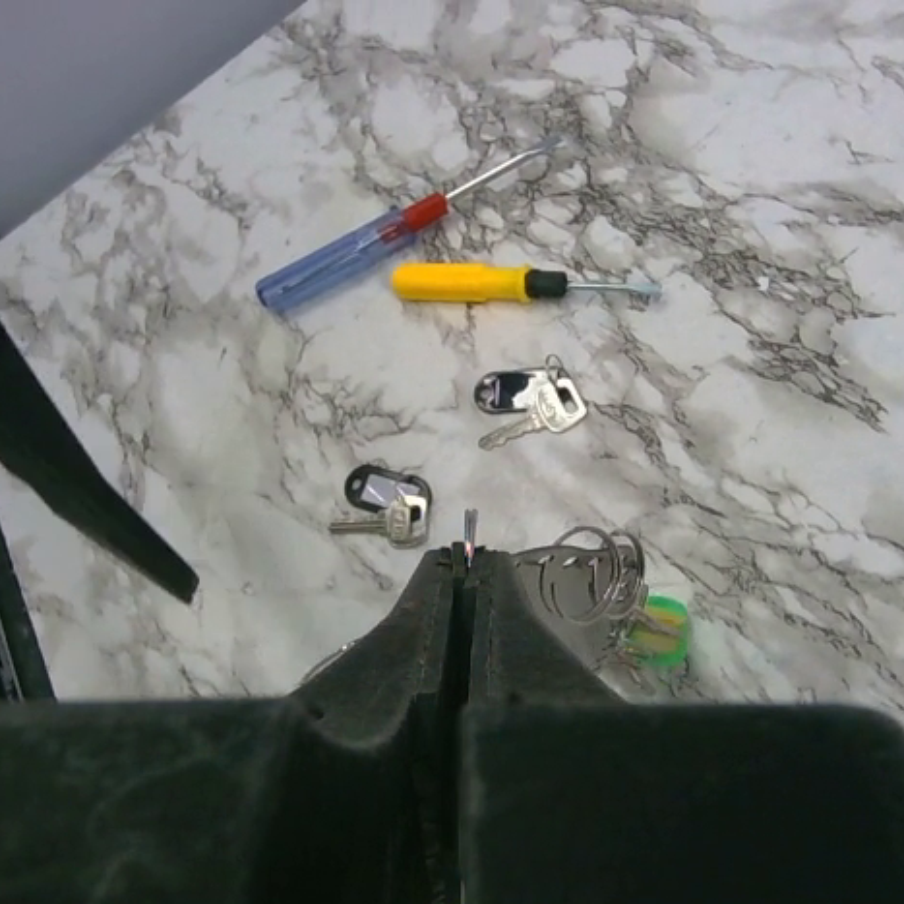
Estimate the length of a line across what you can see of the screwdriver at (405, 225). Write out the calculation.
Real size ≈ 19.8 cm
Opposite edges: (261, 303), (563, 140)
Size in the image = sqrt((563 - 261)^2 + (303 - 140)^2) = 343 px
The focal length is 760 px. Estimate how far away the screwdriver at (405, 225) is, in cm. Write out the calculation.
Depth = focal length * real size / size in the image = 760 * 19.8 / 343 = 43.9 cm
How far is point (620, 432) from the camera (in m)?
0.348
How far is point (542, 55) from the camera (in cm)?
47.8
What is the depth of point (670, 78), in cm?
43.6
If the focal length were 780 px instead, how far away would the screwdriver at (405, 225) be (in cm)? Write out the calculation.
Depth = focal length * real size / size in the image = 780 * 19.8 / 343 = 45.0 cm
